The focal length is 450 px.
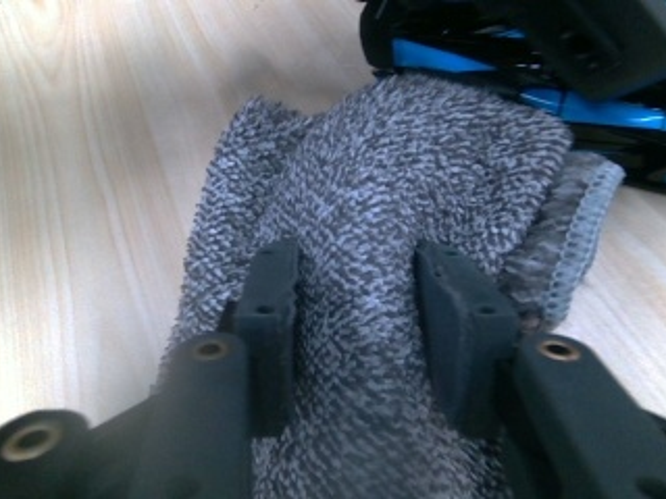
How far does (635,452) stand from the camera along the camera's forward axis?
50mm

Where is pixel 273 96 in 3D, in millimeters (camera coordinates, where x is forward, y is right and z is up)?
(180, -24, 61)

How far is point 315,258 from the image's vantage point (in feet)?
0.30

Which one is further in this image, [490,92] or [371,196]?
[490,92]

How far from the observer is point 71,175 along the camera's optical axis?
0.601 feet

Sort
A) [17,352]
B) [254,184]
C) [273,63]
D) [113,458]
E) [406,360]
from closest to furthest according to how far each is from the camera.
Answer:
[113,458] → [406,360] → [254,184] → [17,352] → [273,63]

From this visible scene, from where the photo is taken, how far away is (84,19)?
0.748 feet

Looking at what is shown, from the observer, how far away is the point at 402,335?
83 mm

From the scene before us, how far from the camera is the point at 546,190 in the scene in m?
0.09

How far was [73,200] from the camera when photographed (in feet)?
0.58

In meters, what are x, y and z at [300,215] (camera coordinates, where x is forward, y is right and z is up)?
(0.096, -0.007, 0.007)

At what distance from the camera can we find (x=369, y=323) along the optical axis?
0.271 feet

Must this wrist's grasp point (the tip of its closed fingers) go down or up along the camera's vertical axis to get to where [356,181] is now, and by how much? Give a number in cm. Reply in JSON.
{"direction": "up", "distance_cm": 2.2}

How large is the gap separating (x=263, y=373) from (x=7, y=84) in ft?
0.77

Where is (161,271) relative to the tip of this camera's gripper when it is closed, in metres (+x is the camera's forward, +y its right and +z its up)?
(0.043, -0.064, 0.001)

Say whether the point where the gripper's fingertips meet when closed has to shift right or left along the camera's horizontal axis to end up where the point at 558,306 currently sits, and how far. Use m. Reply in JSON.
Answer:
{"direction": "right", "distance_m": 0.035}

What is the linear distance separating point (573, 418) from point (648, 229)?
101mm

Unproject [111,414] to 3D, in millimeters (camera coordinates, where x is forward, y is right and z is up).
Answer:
(137, -69, -52)

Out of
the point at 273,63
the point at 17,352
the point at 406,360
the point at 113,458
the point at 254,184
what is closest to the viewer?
the point at 113,458

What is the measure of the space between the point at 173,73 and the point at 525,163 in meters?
0.17

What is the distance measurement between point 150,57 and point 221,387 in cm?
19.4

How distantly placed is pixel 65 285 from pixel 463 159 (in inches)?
5.73

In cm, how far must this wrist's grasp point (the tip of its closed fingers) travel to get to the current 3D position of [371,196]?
2.9

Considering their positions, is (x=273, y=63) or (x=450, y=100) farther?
(x=273, y=63)

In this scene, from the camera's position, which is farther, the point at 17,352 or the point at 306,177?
the point at 17,352

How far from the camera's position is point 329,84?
0.18 metres
